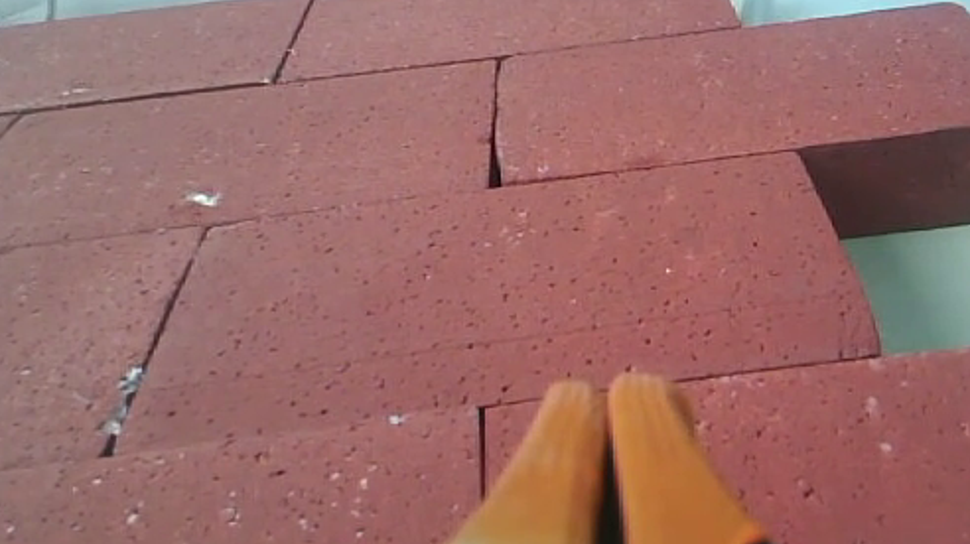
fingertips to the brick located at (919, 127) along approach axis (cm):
28.0
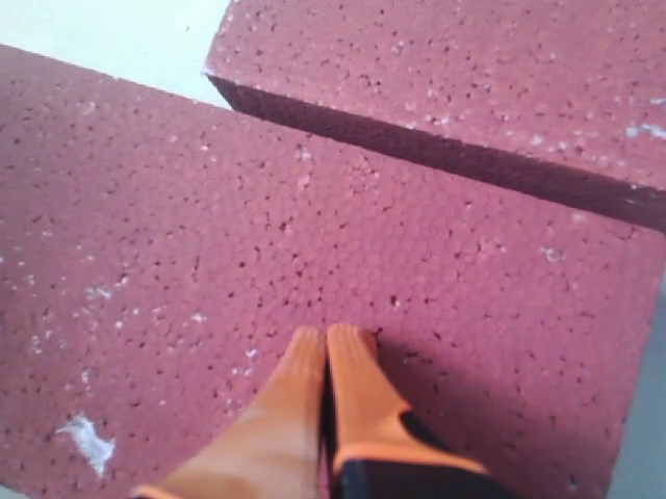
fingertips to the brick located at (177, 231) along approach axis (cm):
3.7
